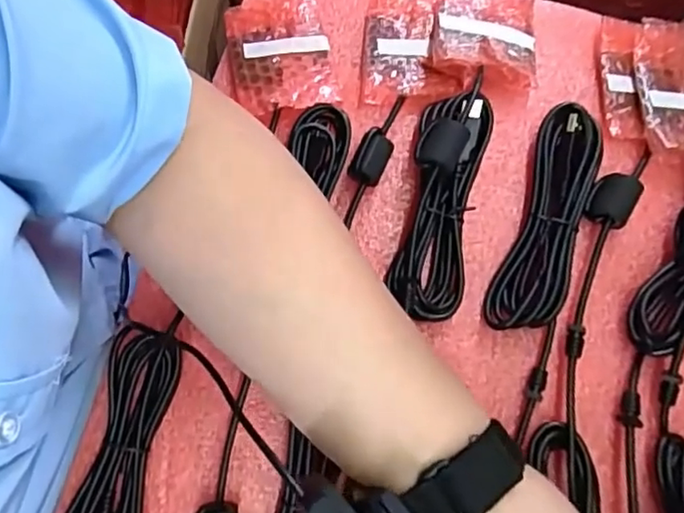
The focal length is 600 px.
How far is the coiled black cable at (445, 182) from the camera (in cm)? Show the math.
Endpoints: (477, 74), (432, 322)
True size ≈ 15.4 cm
Size in pixels = √((477 − 432)² + (322 − 74)²) = 252 px
Depth = focal length × true size ÷ size in pixels = 600 × 15.4 ÷ 252 = 36.7 cm
